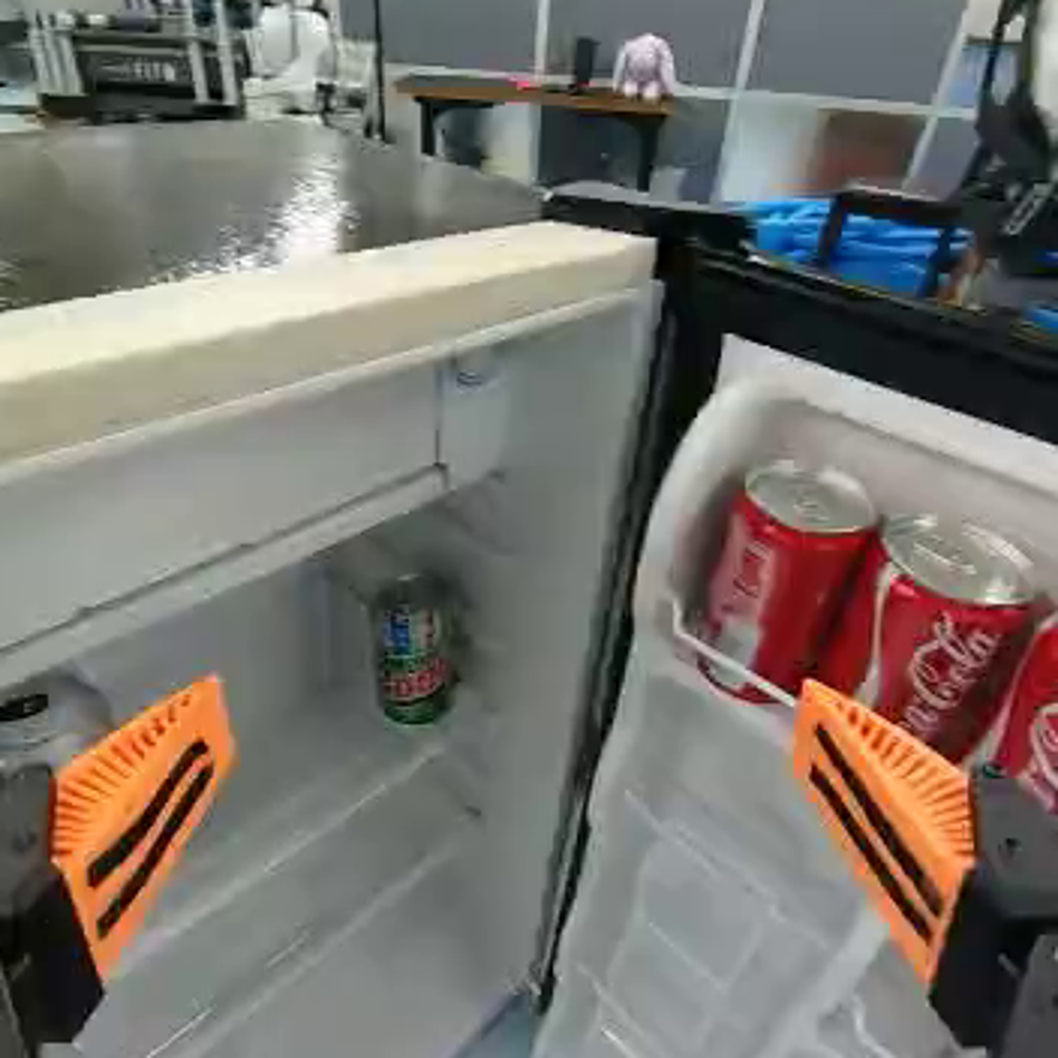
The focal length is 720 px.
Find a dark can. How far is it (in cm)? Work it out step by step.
Position in the image: (410, 605)
Edge pixels: (413, 575), (413, 722)
Size in pixels = 722 - 575 = 147 px
Real size ≈ 12.1 cm
Depth = focal length * real size / size in pixels = 720 * 12.1 / 147 = 59.3 cm
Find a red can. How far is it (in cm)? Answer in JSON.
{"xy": [939, 611], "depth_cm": 25.8}
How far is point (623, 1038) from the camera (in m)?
0.57
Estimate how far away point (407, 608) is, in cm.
54.0
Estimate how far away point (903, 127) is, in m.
3.21
